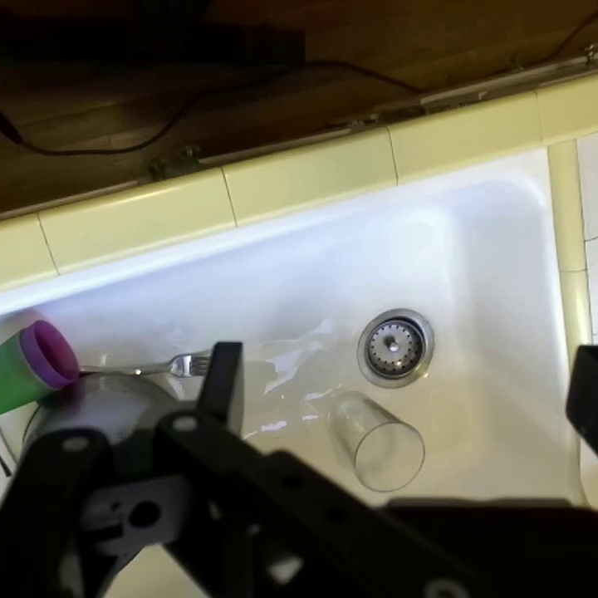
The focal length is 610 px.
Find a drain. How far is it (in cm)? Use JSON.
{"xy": [394, 351], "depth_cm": 82.1}
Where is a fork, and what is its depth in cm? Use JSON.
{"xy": [188, 366], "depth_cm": 73.3}
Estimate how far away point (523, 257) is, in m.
0.701
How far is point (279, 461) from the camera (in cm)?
9.7
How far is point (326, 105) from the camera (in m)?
1.480
